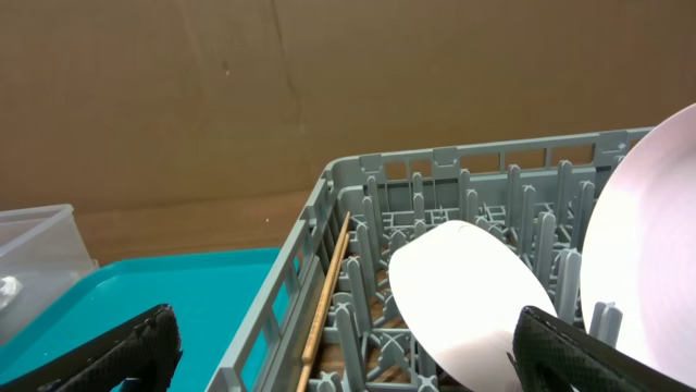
tool tip to the grey dish rack at x=530, y=205 along axis - 251 mm.
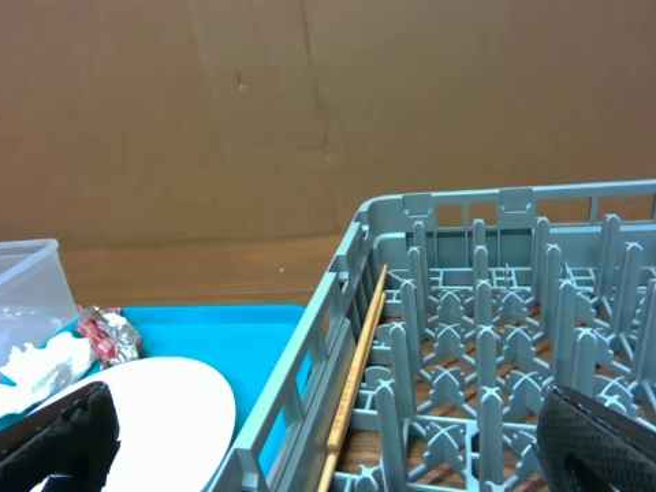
tool tip to the wooden stick at x=379, y=298 along axis - 283 mm.
